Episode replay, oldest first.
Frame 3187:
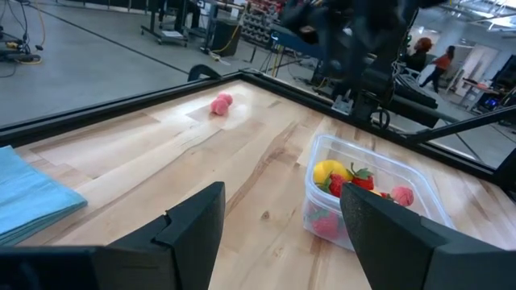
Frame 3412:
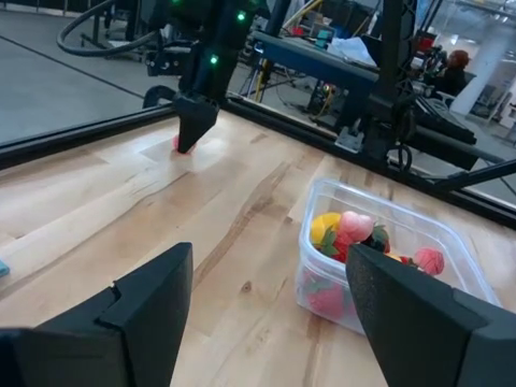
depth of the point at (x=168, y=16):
40.5 cm.
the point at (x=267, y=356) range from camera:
26.8 cm.
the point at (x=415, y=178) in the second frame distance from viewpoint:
75.1 cm.
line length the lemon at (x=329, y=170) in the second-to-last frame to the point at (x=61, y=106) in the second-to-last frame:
200.0 cm.
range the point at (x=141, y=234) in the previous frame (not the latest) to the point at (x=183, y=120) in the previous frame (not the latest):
45.1 cm.
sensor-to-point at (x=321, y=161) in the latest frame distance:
72.0 cm.
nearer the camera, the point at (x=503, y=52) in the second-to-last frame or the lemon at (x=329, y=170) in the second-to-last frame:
The lemon at (x=329, y=170) in the second-to-last frame.
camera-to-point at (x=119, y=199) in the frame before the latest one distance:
28.6 cm.
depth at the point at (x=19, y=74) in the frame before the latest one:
192.9 cm.
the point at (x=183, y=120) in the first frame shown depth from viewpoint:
49.1 cm.
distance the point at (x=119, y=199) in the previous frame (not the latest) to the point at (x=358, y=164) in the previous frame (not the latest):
35.0 cm.
